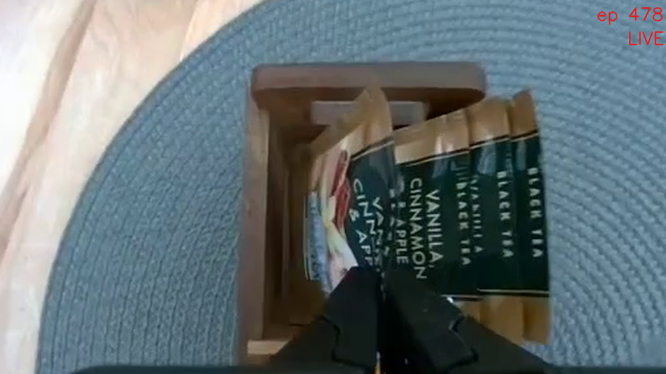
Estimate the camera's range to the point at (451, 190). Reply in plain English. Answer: The camera is separated from the point at (451, 190) by 0.119 metres.
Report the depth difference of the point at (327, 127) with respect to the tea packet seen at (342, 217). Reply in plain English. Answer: The depth of the point at (327, 127) exceeds that of the tea packet seen at (342, 217) by 0.023 metres.
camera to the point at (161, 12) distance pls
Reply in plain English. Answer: In this image, the depth of the point at (161, 12) is roughly 0.204 metres.
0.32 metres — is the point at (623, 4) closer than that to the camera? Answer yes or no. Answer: yes
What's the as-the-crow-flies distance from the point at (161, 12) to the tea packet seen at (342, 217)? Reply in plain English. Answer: Between the point at (161, 12) and the tea packet seen at (342, 217), the distance is 0.148 metres.
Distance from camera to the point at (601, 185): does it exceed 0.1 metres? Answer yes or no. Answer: yes
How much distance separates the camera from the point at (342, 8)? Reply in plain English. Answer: The point at (342, 8) lies at roughly 0.201 metres from the camera.
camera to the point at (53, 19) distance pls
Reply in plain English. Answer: The picture puts the point at (53, 19) at a depth of 0.205 metres.
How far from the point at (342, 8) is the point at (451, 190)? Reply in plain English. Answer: distance from the point at (451, 190) to the point at (342, 8) is roughly 0.120 metres
